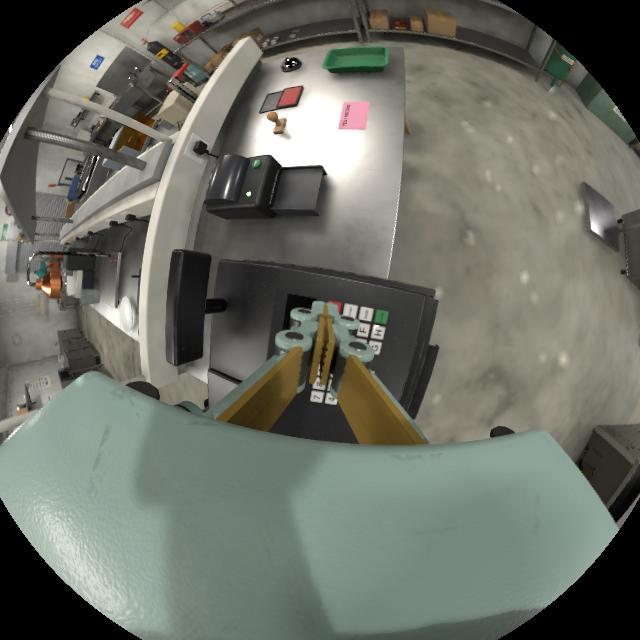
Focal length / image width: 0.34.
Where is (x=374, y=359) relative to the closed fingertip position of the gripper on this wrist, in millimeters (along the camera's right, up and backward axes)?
(82, -57, -131)

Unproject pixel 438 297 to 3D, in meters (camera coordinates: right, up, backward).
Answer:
(0.700, 0.133, -1.170)

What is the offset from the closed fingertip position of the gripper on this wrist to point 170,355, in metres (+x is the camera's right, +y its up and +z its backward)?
(-0.209, -0.045, -0.053)

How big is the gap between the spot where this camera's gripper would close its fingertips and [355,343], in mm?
76

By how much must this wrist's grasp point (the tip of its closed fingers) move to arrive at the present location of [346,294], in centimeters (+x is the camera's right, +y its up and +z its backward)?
(3.6, 4.1, -11.5)

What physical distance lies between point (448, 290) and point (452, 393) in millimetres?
655

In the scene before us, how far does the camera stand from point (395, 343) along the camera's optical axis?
327 millimetres

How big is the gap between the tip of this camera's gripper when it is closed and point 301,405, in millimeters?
202

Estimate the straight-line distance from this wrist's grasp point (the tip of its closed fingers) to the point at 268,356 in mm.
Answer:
163

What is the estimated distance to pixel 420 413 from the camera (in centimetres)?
126.3

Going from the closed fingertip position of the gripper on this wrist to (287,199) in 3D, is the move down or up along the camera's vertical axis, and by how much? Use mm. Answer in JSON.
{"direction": "up", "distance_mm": 290}

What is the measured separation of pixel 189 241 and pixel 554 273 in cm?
204.0

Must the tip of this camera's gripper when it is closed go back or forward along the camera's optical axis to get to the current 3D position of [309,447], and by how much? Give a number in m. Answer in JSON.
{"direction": "back", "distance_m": 0.171}

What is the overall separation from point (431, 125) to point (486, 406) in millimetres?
2016

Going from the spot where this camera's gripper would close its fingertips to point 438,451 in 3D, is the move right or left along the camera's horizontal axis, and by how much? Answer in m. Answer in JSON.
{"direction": "right", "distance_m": 0.018}

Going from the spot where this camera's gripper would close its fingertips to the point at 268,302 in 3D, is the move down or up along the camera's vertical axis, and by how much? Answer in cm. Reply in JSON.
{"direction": "up", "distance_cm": 3.0}

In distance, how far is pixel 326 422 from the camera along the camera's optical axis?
0.350m

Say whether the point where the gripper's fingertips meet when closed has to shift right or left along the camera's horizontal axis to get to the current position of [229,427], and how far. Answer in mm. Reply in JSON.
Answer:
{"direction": "left", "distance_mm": 17}

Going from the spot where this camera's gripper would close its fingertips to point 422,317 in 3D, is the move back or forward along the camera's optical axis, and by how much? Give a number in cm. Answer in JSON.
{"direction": "forward", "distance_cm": 12.3}

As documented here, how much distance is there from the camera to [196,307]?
275 millimetres
